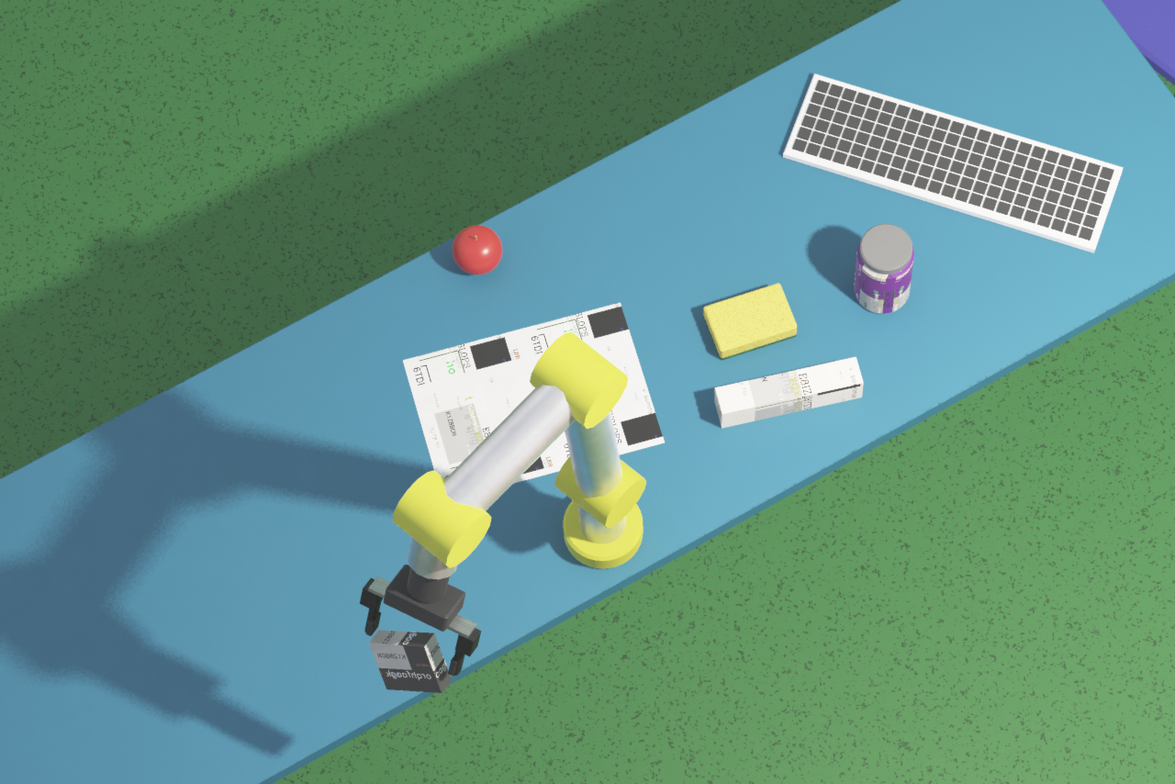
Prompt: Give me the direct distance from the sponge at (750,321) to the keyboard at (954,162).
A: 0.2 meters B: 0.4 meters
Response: B

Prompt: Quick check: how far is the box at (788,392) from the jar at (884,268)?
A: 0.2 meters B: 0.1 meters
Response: A

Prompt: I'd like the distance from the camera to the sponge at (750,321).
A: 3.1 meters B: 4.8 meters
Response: B

